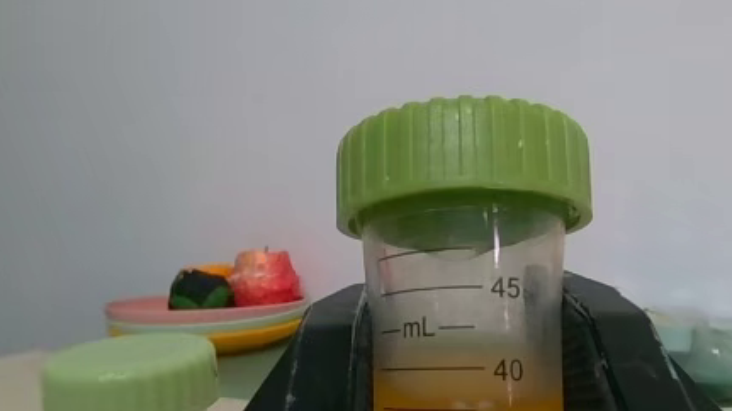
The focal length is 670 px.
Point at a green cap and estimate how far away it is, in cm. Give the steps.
Pixel: (135, 381)
Opposite edges: (43, 390), (216, 375)
Apparent size = √((216 - 43)² + (390 - 375)²) = 174 px
Physical size ≈ 3.4 cm
Depth = focal length · physical size / apparent size = 670 · 3.4 / 174 = 13.1 cm
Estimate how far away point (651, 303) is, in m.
0.523
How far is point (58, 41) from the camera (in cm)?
82.8
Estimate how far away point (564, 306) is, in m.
0.087
